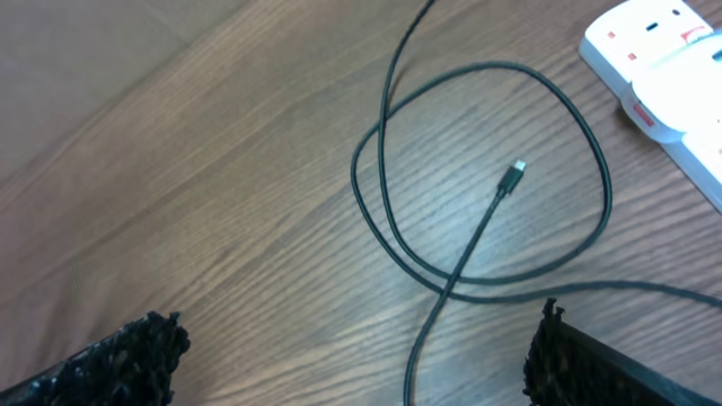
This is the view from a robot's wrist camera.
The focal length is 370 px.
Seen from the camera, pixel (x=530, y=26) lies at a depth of 31.1 centimetres.
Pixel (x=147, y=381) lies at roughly 8.2 centimetres from the camera.
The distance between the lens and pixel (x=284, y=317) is 33.3 centimetres.
